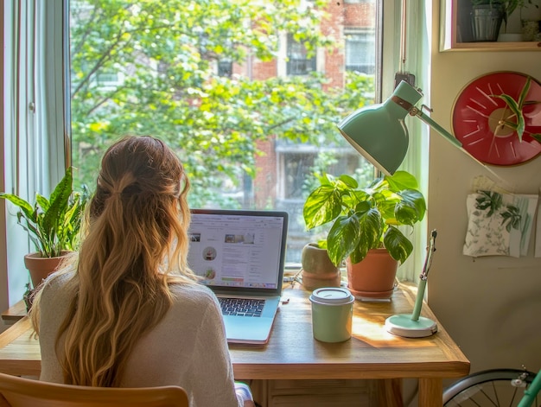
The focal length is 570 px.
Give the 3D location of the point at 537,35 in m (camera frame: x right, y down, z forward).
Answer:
(0.74, -0.46, 1.57)

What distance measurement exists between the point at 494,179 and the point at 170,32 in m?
1.29

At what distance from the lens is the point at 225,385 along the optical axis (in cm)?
103

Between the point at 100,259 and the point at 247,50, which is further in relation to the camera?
the point at 247,50

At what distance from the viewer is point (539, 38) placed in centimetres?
156

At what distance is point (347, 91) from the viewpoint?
198 centimetres

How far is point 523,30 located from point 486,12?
0.15m

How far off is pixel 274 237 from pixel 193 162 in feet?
2.09

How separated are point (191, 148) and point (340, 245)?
90 cm

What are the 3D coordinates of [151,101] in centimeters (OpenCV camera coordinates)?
(-46, -40, 220)

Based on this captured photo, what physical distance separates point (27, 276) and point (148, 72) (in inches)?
34.4

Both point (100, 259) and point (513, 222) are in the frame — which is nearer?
point (100, 259)

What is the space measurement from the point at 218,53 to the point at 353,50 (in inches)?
20.6

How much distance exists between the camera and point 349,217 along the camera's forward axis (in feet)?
5.01

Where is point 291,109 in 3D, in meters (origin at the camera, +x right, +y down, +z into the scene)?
(0.08, -0.34, 2.06)

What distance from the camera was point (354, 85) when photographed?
1963 millimetres

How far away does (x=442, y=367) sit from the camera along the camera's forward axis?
4.01 feet

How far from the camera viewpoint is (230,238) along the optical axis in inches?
65.3

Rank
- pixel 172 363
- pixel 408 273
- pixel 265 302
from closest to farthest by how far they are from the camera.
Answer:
pixel 172 363 < pixel 265 302 < pixel 408 273

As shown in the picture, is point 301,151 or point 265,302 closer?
point 265,302

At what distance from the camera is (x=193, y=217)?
1.68 meters

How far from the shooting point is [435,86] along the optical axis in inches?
64.0

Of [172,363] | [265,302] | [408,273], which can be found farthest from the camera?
[408,273]
